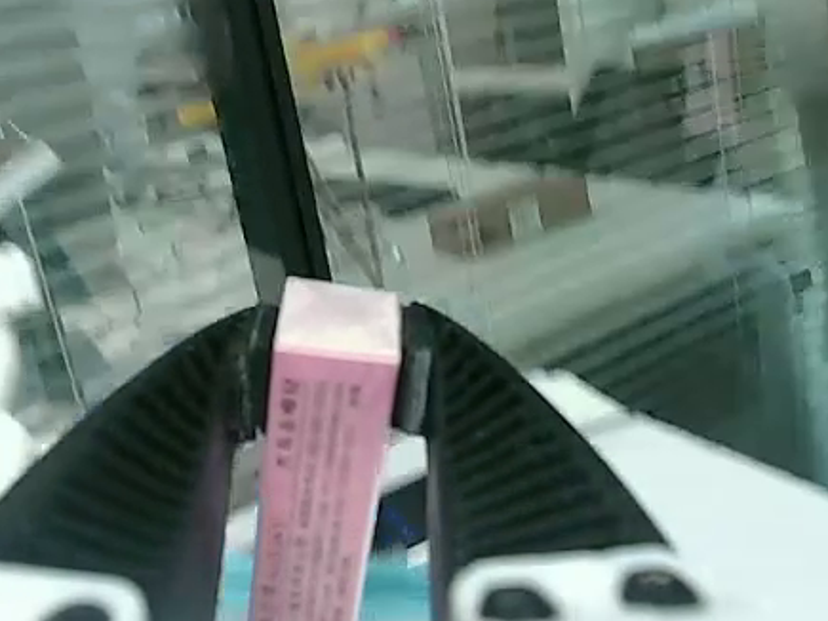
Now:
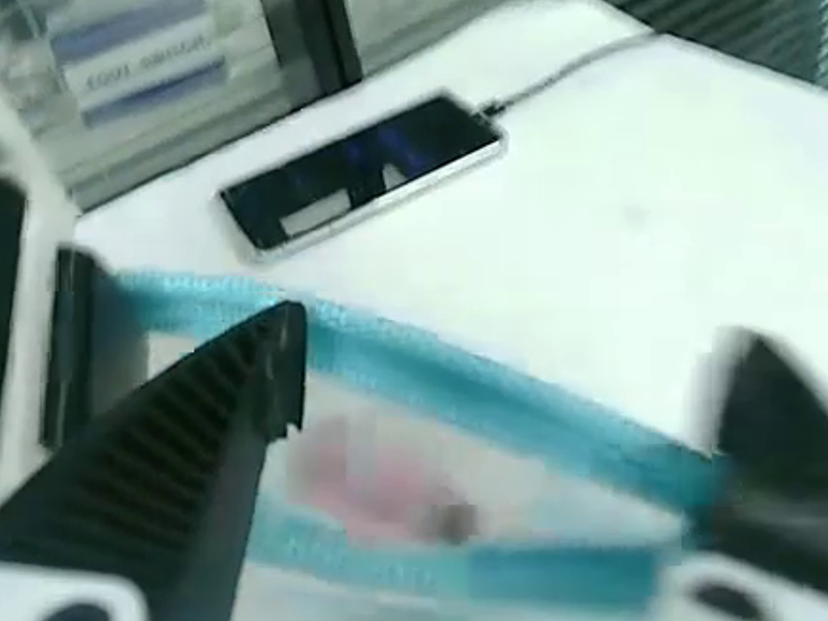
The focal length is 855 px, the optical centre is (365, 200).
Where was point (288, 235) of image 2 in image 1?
hidden
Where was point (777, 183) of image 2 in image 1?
[754, 566]
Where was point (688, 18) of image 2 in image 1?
[675, 393]
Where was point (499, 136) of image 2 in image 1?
hidden
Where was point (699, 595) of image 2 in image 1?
on the gripper
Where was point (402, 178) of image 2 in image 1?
[404, 546]
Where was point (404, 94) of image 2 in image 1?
[402, 458]
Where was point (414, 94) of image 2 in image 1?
[411, 459]
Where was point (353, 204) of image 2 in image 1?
hidden
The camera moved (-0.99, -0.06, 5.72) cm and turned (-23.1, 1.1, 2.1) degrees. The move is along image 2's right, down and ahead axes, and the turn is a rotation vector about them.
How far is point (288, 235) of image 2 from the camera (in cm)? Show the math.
In image 1: hidden, so can't triangulate
Depth: about 47.9 cm
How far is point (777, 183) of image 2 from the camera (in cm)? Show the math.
In image 1: (754, 566)
Lens distortion: small
With the camera's turn undone = (754, 566) rotated by (23.1, -1.1, -2.1) degrees = (711, 187)
Parallax in x = 711 - 777 = -66 px
Pixels from centre = 711 - 365 = 346 px
Depth = (focal length * move right - pixels from centre * move ahead) / parallax = (855 * (-0.99) - 346 * 5.72) / (-66) = (-846.45 - 1979.12) / (-66) = -2825.57 / (-66) = 42.8 cm
